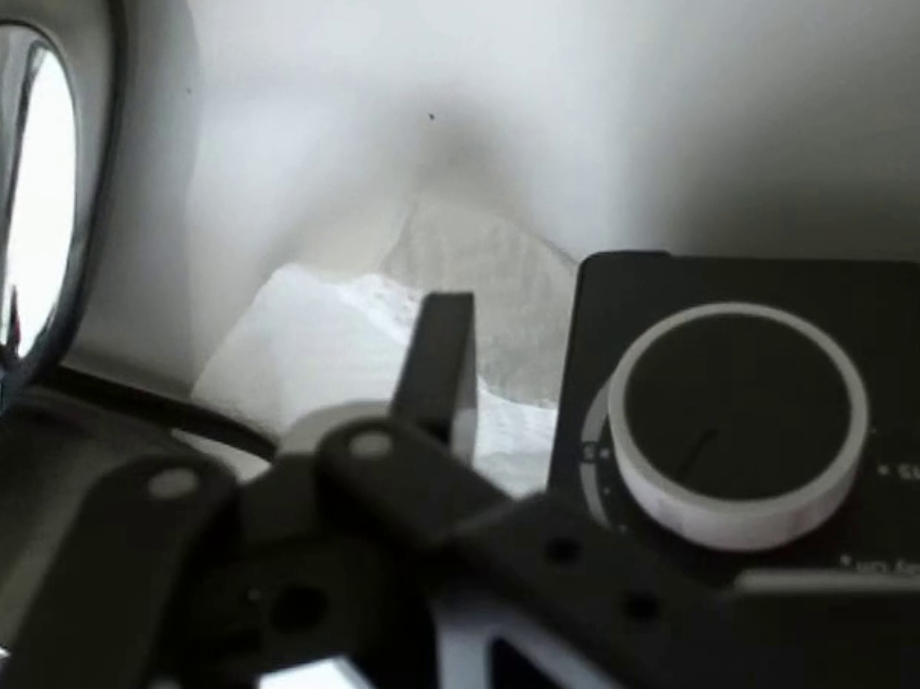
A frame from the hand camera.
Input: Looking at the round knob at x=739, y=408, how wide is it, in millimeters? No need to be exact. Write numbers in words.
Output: forty-two millimetres
